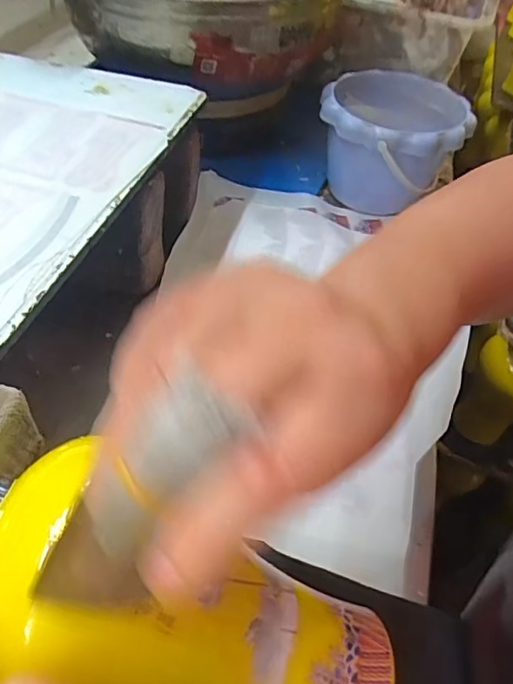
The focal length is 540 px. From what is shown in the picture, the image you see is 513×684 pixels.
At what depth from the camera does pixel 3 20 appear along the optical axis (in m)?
0.956

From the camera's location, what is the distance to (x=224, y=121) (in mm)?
635

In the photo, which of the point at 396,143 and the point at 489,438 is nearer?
the point at 396,143

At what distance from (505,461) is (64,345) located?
65.2cm

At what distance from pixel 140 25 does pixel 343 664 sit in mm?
534

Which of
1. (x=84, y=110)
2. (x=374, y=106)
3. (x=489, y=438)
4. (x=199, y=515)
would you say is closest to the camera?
(x=199, y=515)

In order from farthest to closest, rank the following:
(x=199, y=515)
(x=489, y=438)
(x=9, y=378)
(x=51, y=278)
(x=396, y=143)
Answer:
(x=489, y=438), (x=396, y=143), (x=9, y=378), (x=51, y=278), (x=199, y=515)

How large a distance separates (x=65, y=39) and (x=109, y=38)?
277 millimetres

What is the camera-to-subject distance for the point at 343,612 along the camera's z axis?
229 mm

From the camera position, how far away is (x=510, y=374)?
0.717 metres

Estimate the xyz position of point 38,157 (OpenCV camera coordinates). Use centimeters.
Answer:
(-17.2, -14.6, 40.8)

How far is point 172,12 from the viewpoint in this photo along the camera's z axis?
48.4cm

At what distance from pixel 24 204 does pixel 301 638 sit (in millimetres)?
320

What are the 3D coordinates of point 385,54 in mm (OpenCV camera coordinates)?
(180, -409, 774)

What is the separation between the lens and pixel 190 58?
523 millimetres

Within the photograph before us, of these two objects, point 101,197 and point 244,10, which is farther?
point 244,10

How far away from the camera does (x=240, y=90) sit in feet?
1.901

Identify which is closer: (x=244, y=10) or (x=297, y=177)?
(x=244, y=10)

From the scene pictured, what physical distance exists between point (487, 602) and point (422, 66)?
72.7 centimetres

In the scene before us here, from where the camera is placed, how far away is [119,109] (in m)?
0.465

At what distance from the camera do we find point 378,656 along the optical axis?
0.742ft

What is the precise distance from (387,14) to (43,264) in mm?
638

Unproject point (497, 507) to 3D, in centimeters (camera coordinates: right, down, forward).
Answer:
(34.6, 23.9, 81.5)
